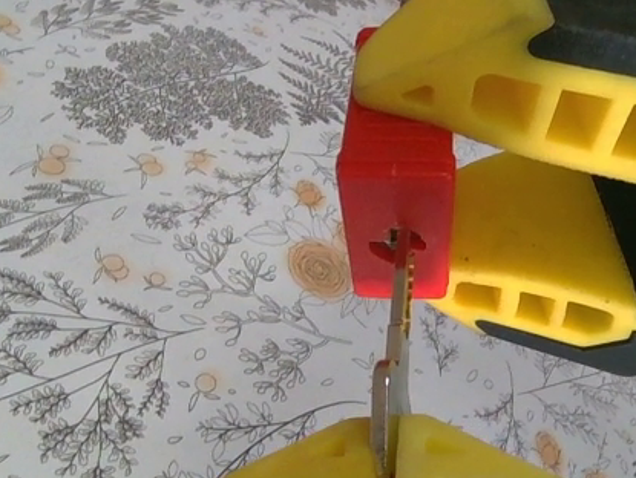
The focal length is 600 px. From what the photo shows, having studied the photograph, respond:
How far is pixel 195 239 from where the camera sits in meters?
0.308

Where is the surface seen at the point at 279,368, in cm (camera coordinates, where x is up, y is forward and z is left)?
(-6.0, 28.2, 1.7)

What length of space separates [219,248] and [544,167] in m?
0.199

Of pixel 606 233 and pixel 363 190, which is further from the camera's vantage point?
pixel 606 233

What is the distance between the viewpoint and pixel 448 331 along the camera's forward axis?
1.132ft

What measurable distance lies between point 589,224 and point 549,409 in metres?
0.247

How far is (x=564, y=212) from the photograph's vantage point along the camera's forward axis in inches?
5.27

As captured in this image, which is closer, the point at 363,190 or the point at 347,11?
the point at 363,190

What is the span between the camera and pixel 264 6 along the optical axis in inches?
19.03

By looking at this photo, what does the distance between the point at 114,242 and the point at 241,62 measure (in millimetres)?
188

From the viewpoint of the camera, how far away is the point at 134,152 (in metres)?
0.327

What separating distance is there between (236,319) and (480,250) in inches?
7.07

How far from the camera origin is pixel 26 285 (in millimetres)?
256

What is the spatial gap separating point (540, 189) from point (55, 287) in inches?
8.09

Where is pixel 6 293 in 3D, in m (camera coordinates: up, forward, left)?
(-0.022, 0.251, 0.123)

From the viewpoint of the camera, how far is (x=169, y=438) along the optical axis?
241 millimetres

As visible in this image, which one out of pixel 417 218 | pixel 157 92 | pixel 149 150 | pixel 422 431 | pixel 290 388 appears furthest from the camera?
pixel 157 92

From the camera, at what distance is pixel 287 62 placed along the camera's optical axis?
44.8cm

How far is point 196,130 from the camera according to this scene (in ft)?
1.175

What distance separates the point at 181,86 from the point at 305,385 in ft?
0.667

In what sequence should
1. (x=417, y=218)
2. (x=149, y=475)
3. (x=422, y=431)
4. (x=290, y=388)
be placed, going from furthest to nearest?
(x=290, y=388)
(x=149, y=475)
(x=417, y=218)
(x=422, y=431)

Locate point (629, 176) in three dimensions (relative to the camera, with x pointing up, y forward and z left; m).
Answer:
(0.010, 0.092, -0.051)

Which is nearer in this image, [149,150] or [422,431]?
[422,431]
